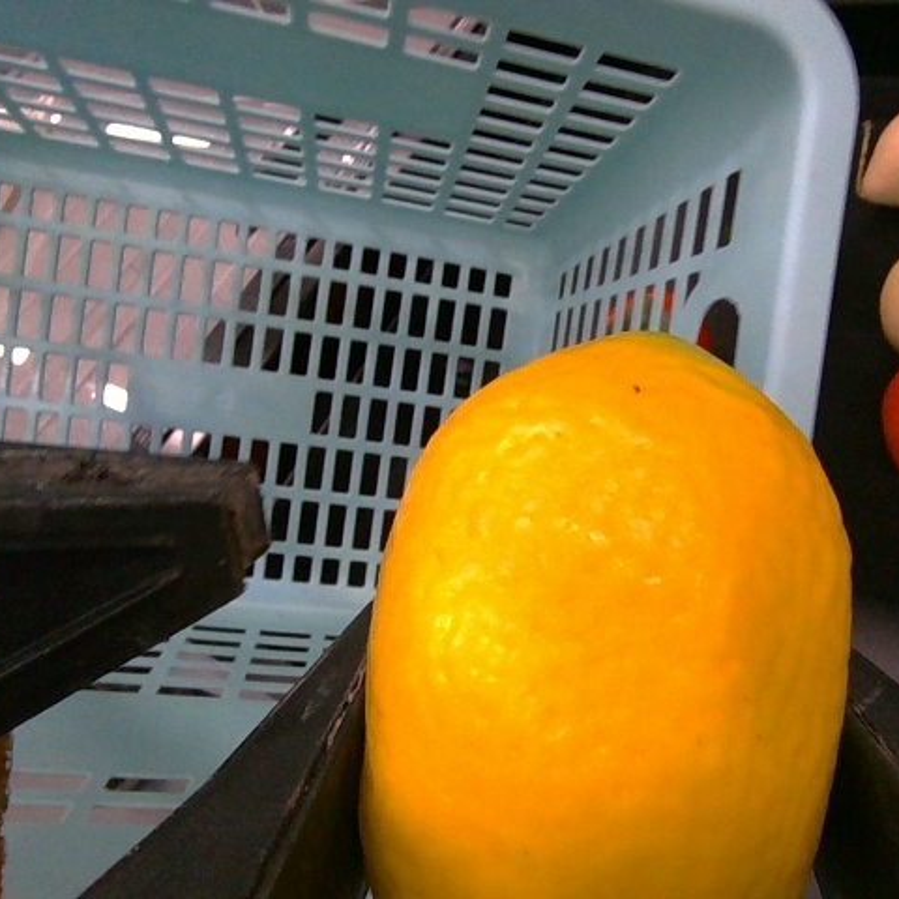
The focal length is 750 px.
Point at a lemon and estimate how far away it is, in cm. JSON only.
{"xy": [609, 665], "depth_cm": 6.1}
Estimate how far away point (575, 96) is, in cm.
25.7
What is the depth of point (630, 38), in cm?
22.5
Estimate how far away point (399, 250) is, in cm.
37.7
